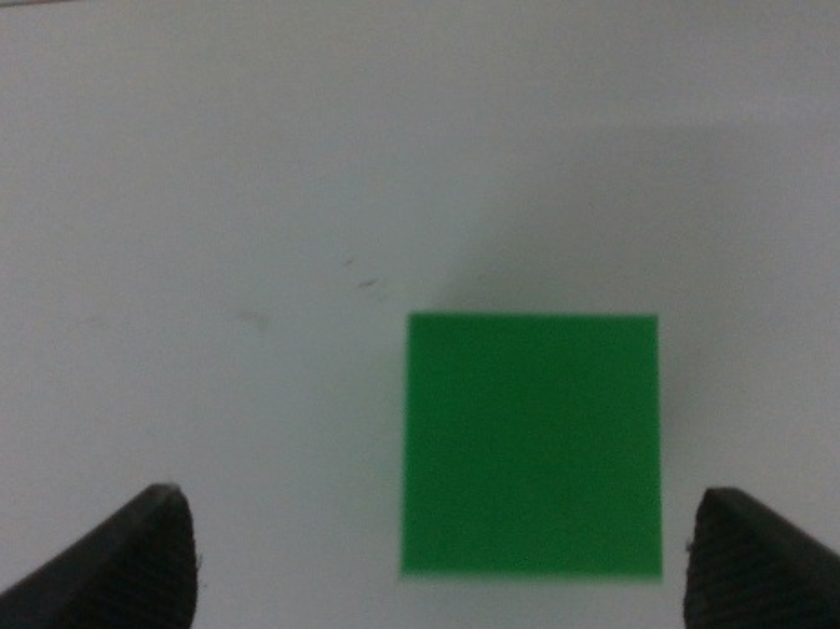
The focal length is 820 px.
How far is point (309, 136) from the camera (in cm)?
22.0
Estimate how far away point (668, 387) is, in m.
0.21
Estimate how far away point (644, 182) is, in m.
0.22
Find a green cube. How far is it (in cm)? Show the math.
Location: (532, 387)
Opposite edges: (531, 576), (534, 317)
Span in the image = √((534 − 531)² + (576 − 317)²) = 259 px
True span ≈ 5.1 cm
Distance = focal length × true span ÷ span in the image = 820 × 5.1 ÷ 259 = 16.1 cm
